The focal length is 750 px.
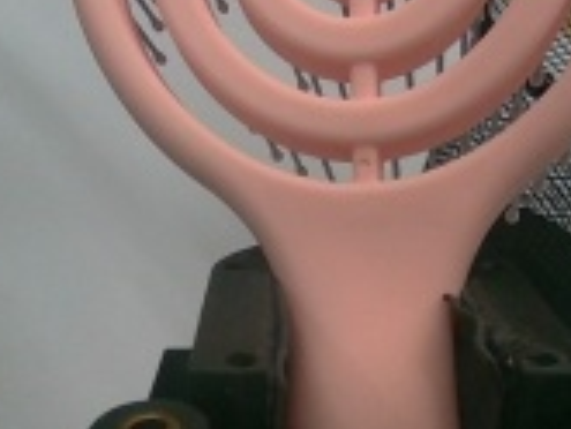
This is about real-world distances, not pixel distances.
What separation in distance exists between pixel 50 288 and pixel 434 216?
18.5 cm

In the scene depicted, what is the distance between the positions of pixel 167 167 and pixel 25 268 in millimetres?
70

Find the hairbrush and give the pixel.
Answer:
(375, 88)

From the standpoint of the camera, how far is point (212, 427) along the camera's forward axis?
6.3cm

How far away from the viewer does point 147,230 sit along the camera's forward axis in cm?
26.2

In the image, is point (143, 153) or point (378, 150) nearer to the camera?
point (378, 150)

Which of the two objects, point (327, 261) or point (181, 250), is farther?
point (181, 250)

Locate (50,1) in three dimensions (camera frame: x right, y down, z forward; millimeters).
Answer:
(-112, -101, 365)

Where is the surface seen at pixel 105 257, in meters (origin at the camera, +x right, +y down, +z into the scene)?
(-0.059, 0.015, 0.248)

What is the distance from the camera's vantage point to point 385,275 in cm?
7.4

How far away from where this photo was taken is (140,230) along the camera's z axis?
26.1 centimetres

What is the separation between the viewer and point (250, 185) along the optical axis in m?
0.076

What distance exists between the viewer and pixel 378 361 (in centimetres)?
7.3

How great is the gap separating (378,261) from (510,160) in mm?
16

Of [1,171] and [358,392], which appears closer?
[358,392]

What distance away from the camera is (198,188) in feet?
0.924

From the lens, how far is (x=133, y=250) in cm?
25.3

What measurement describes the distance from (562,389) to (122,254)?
202mm
